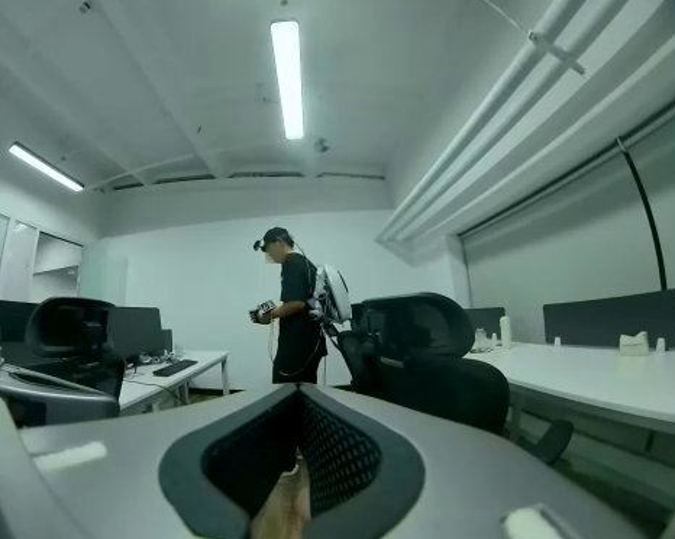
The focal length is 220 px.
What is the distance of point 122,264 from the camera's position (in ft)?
7.87

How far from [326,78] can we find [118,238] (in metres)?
3.82

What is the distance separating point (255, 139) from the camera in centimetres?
252.7

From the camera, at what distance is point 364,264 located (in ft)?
9.53

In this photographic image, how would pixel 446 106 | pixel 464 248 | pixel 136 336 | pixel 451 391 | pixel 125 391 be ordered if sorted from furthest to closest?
pixel 464 248, pixel 446 106, pixel 136 336, pixel 125 391, pixel 451 391

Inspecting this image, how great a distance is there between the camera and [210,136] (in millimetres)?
2307

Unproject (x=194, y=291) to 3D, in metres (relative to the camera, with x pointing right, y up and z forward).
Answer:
(-1.916, -0.291, 2.556)

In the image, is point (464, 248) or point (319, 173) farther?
point (319, 173)

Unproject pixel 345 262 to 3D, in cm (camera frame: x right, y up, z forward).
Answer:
(10.6, 8.6, 287.9)

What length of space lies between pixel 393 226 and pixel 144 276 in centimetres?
352.3

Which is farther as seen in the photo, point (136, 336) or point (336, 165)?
point (336, 165)

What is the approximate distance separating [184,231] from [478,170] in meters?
3.54

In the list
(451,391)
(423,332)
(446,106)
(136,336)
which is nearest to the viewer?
(451,391)

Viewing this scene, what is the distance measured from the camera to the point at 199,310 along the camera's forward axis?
251.7 cm

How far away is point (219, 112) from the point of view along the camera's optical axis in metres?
1.99

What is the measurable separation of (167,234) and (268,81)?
2494 millimetres

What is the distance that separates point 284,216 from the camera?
293.9 centimetres

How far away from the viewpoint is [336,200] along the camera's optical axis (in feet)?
10.17

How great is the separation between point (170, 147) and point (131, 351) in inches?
108.08

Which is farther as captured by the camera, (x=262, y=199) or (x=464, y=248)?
(x=262, y=199)

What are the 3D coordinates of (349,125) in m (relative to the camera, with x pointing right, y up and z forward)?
(0.192, 1.753, 2.443)

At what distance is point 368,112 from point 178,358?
3189 mm

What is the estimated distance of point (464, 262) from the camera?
221.6 cm
